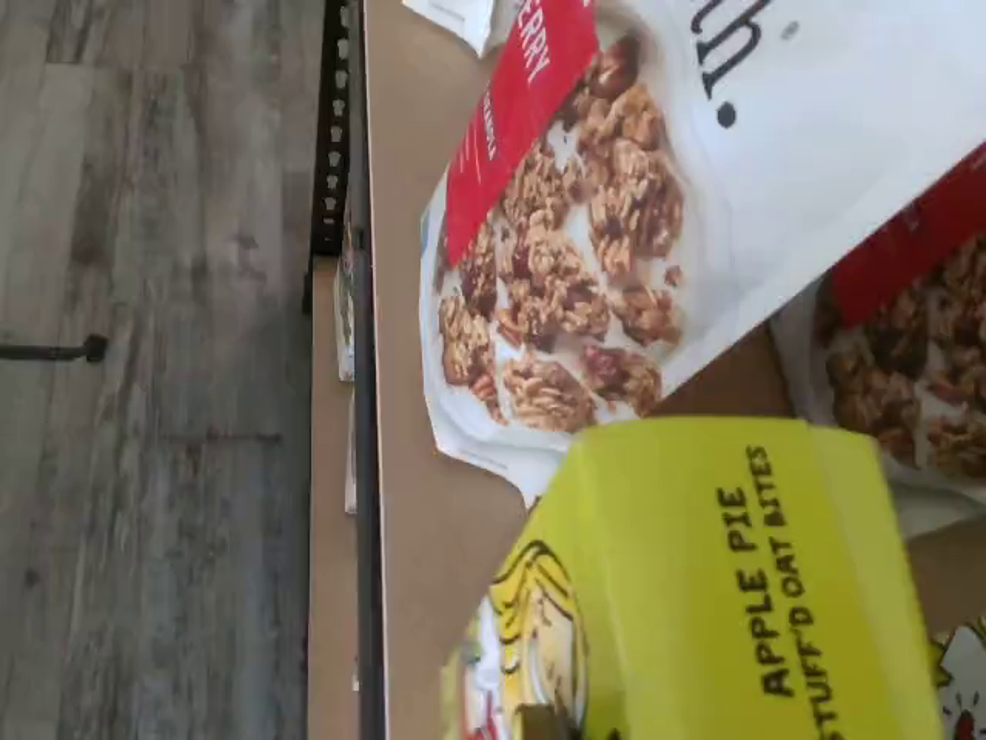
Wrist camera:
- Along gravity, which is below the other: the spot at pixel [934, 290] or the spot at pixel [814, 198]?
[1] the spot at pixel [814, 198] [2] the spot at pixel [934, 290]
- 2
